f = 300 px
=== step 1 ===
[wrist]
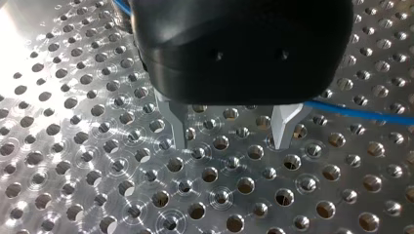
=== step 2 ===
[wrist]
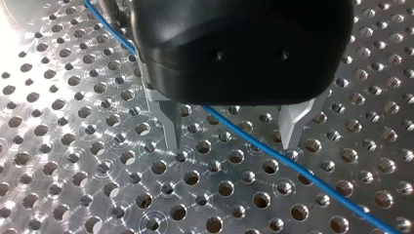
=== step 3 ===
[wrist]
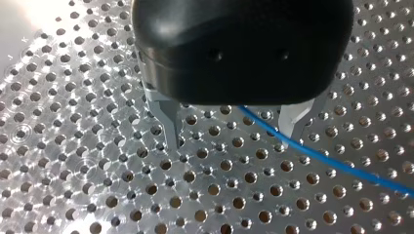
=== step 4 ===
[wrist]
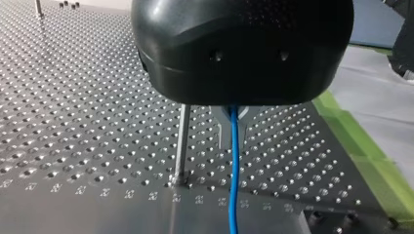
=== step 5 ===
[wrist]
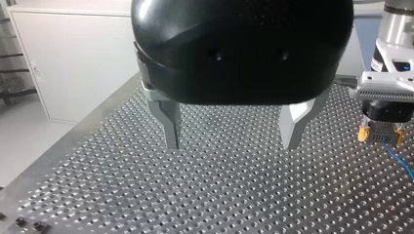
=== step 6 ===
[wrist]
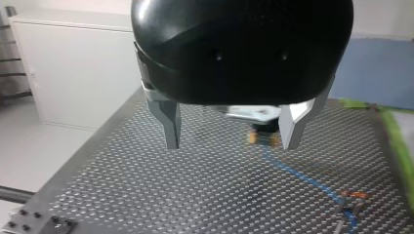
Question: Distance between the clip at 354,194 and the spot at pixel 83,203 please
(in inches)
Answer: 22.6 inches

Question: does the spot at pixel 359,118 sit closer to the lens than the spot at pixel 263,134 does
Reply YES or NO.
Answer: NO

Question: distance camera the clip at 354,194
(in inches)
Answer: 25.5 inches

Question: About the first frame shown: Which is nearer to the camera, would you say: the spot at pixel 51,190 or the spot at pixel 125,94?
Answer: the spot at pixel 51,190

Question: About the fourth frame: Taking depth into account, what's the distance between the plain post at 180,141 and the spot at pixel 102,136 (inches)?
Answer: 4.3 inches

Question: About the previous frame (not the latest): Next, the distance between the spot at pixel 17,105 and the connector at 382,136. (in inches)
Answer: 94.0 inches

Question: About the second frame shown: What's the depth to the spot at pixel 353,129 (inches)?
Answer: 7.0 inches

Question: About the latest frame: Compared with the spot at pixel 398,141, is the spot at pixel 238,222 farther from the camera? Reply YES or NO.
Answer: NO

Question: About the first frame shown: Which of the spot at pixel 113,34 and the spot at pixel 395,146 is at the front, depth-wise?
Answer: the spot at pixel 395,146

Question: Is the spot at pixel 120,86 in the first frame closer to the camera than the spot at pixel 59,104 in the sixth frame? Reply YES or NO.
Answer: YES

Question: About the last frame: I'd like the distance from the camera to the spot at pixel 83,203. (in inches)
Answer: 24.0 inches

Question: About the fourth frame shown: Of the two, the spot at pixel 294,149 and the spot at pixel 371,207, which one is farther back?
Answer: the spot at pixel 294,149

